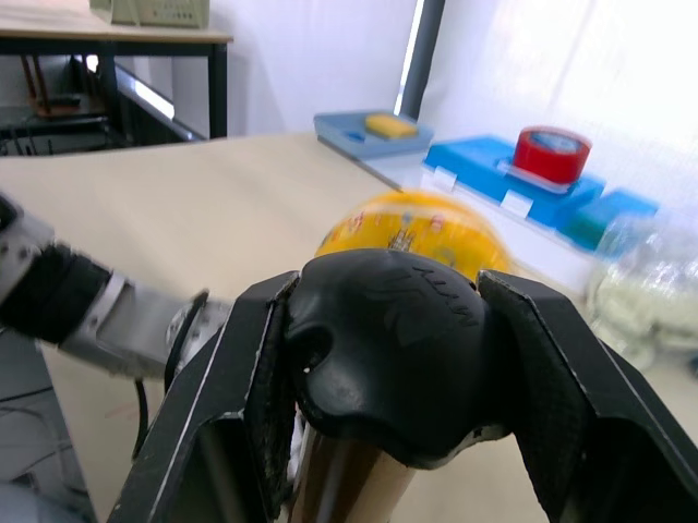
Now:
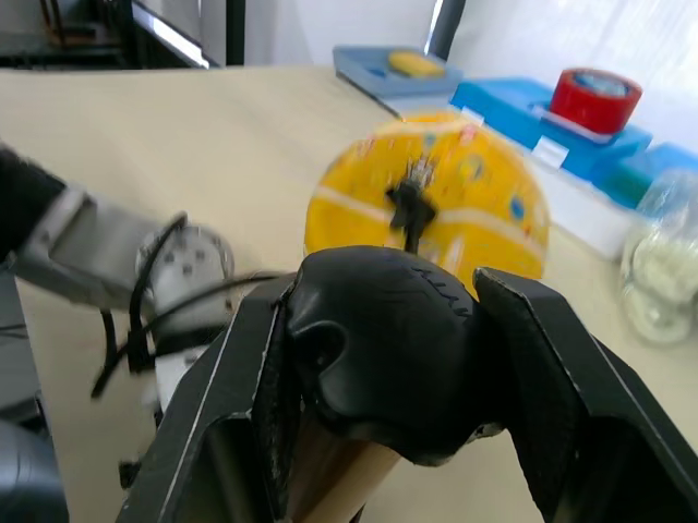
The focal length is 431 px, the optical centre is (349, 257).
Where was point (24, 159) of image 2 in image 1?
[74, 251]
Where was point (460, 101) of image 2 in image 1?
[433, 162]
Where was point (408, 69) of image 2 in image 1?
[384, 131]
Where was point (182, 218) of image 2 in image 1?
[205, 295]
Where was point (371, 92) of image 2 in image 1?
[351, 153]
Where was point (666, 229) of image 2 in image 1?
[623, 268]
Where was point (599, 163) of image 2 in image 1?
[560, 212]
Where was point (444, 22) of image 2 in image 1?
[413, 84]
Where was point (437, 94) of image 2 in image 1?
[412, 152]
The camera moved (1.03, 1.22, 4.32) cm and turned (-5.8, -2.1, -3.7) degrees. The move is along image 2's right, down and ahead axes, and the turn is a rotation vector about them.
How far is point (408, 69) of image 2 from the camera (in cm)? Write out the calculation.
In image 1: (384, 131)
Lens distortion: small
Without the rotation = (384, 131) rotated by (5.8, 2.1, 3.7) degrees = (411, 85)
Parallax in y = 85 - 69 = 16 px
Pixels from centre = 85 - 257 = -172 px
Depth = (focal length * move down - pixels from centre * move ahead) / parallax = (431 * 1.22 - (-172) * 4.32) / 16 = (525.82 - (-743.04)) / 16 = 1268.86 / 16 = 79.3 cm
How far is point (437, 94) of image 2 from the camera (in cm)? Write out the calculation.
In image 1: (412, 152)
Lens distortion: small
Without the rotation = (412, 152) rotated by (5.8, 2.1, 3.7) degrees = (439, 109)
Parallax in y = 109 - 94 = 15 px
Pixels from centre = 109 - 257 = -148 px
Depth = (focal length * move down - pixels from centre * move ahead) / parallax = (431 * 1.22 - (-148) * 4.32) / 15 = (525.82 - (-639.36)) / 15 = 1165.18 / 15 = 77.7 cm
